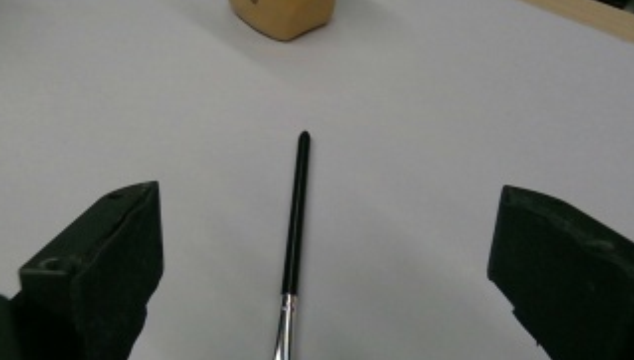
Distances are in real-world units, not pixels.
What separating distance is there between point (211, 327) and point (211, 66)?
0.598 ft

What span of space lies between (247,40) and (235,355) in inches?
8.80

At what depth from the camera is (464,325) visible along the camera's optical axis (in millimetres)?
187

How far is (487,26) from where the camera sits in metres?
0.338

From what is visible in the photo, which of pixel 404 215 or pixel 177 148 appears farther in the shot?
pixel 177 148

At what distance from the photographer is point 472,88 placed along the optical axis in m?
0.288

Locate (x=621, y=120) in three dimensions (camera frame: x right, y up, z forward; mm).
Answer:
(182, 36, 273)

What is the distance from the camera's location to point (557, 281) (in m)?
0.082

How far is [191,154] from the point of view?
24.1cm

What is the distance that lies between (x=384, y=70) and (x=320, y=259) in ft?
0.497

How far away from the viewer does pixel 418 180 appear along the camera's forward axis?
0.775ft

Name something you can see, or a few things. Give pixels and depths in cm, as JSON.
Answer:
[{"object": "brush", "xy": [291, 259], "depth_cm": 19.9}]

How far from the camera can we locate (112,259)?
0.071 metres

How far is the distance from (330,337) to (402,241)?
0.058 m

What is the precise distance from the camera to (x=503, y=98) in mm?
282

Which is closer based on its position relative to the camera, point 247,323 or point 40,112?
point 247,323

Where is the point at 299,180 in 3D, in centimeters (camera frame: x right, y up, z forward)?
(-1.0, 0.0, 22.9)

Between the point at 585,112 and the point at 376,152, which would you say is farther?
the point at 585,112
